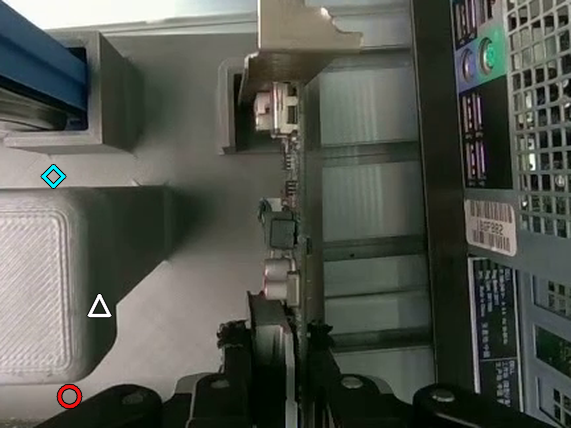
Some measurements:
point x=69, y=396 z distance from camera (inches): 8.4
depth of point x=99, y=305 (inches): 3.1
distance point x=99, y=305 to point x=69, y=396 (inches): 6.3
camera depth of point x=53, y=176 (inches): 8.2
